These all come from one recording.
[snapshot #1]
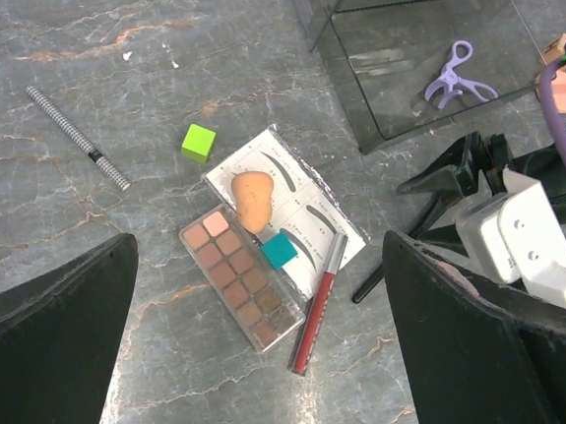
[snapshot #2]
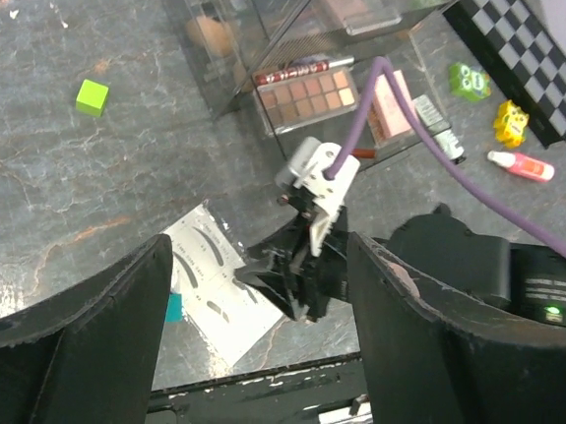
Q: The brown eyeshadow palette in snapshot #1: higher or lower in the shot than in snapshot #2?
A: lower
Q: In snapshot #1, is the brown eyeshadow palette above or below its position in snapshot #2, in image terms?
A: below
